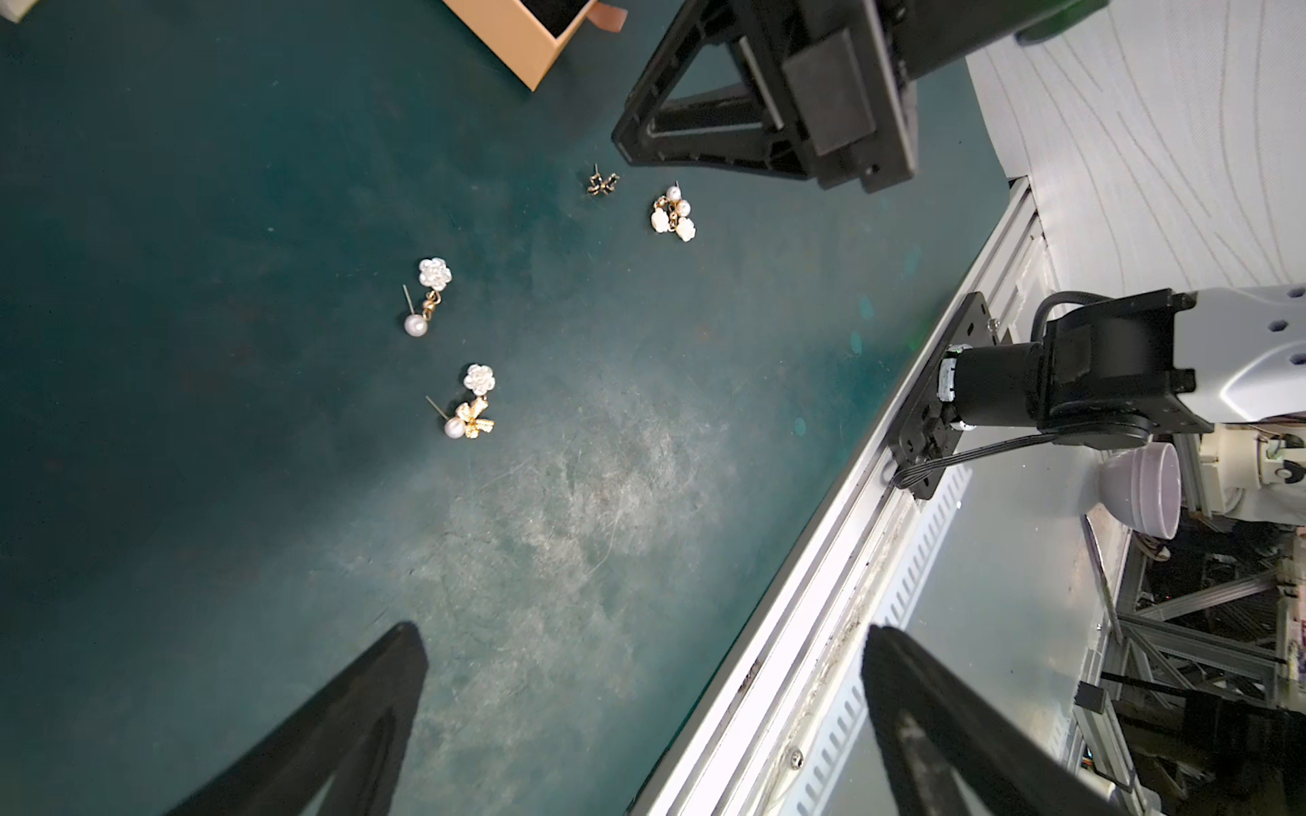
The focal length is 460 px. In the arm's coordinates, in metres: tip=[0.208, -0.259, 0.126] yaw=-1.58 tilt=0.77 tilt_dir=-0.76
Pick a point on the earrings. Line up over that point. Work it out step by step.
Earrings: at (432, 274)
Going straight down, the gripper lands at: (496, 542)
Error right in the image ~ -0.027 m
Error up in the image ~ 0.103 m
Image right, in the arm's axes = (cos(yaw), sin(yaw)) = (cos(-1.58), sin(-1.58)) = (-0.009, -1.000)
Image up, in the arm's axes = (-sin(yaw), cos(yaw)) = (1.000, -0.009)
Move = error right * image right + error up * image up = -0.027 * (-0.009, -1.000) + 0.103 * (1.000, -0.009) = (0.103, 0.026) m
Goal = tip + move = (0.208, -0.259) + (0.103, 0.026) = (0.311, -0.233) m
Length of the move = sqrt(0.103**2 + 0.026**2) = 0.106 m
Already lined up (within 0.02 m)? 0.106 >= 0.02, so no
